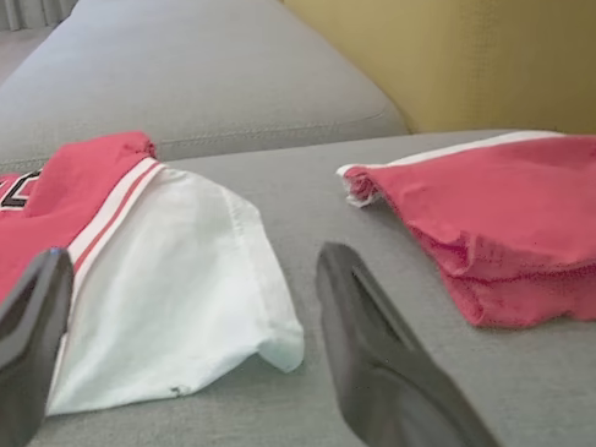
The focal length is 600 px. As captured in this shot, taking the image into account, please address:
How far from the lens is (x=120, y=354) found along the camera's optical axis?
252mm

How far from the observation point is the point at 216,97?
2.306ft

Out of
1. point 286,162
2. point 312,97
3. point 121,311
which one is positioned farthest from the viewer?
point 312,97

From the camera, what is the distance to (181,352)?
0.259 m

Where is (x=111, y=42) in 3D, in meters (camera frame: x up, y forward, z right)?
(0.303, 0.964, -0.307)

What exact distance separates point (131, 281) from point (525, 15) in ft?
1.657

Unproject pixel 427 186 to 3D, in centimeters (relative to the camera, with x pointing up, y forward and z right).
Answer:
(2.0, 34.0, 6.8)

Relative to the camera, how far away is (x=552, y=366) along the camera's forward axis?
271 mm

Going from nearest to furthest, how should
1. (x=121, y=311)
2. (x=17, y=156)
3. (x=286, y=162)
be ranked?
(x=121, y=311)
(x=286, y=162)
(x=17, y=156)

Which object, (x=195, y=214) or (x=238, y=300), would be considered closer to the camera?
(x=238, y=300)

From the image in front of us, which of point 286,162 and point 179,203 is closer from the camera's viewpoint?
point 179,203

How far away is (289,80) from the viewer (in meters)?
0.757

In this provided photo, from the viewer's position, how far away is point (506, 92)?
655mm

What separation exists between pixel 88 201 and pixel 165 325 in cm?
8.5

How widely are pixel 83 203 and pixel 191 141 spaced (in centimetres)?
36.1

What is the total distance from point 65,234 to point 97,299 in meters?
0.045

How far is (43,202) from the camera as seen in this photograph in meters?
0.310

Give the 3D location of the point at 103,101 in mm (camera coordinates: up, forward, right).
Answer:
(150, 704, -235)

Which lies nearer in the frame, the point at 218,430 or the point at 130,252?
the point at 218,430

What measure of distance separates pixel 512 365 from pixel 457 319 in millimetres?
33

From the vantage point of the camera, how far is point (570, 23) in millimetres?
624

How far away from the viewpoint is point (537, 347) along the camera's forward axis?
28.1 cm

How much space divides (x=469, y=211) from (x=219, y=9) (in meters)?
1.035
